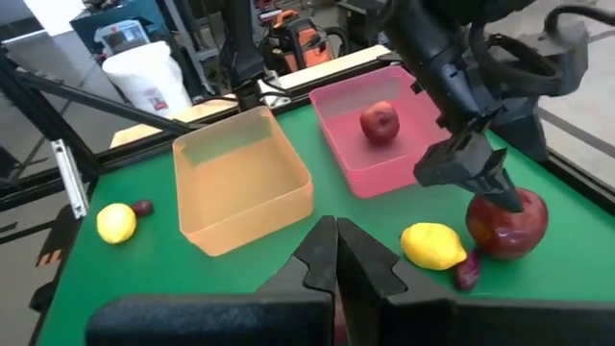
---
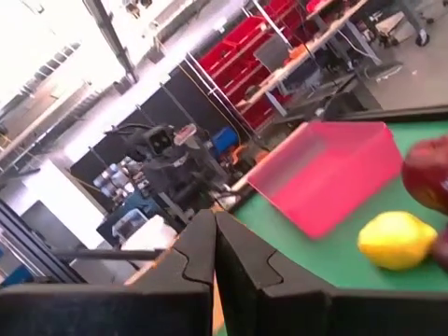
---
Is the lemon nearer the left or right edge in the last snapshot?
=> right
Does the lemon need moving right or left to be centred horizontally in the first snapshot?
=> left
